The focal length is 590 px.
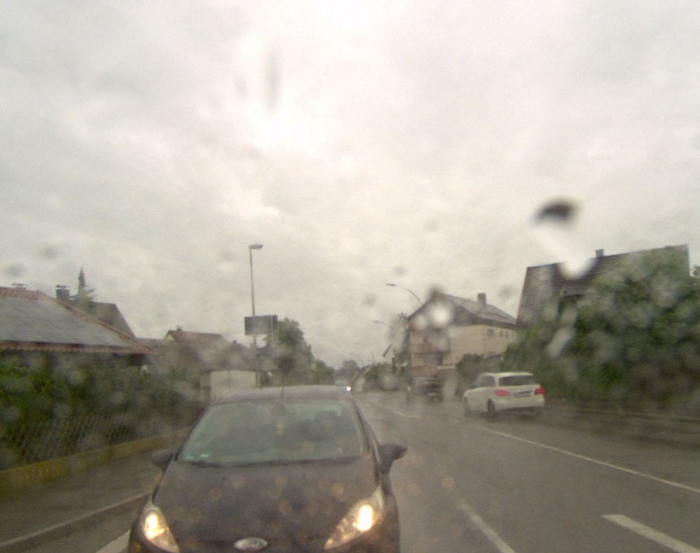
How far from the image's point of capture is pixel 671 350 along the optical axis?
812 inches

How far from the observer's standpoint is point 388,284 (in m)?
53.8

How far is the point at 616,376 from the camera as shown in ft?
72.2

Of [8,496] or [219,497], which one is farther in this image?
[8,496]

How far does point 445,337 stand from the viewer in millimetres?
69769

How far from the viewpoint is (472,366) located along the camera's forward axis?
39.2 m

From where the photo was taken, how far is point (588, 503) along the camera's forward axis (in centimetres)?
690

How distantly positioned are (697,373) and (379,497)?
20.3 metres

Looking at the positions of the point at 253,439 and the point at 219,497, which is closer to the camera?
the point at 219,497

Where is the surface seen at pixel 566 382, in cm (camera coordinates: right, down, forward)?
(923, 453, 2479)

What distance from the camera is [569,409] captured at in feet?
69.5

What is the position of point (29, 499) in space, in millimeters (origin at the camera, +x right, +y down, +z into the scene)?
(-4501, 3135, 7934)

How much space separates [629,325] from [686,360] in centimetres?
225

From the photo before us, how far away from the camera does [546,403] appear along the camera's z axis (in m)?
18.1

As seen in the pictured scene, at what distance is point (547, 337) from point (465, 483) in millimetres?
20279

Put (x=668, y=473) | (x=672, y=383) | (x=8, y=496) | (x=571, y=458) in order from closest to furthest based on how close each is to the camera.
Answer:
(x=8, y=496)
(x=668, y=473)
(x=571, y=458)
(x=672, y=383)

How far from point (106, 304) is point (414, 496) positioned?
52.7 metres

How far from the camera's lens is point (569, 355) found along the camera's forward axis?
25.1m

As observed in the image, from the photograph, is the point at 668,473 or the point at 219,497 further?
the point at 668,473

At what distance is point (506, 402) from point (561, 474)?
9.54m

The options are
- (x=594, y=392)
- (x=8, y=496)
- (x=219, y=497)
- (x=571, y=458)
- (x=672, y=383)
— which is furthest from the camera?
(x=594, y=392)

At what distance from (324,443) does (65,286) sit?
5215cm

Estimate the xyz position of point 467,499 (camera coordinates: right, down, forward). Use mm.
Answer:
(1530, 2875, 7286)
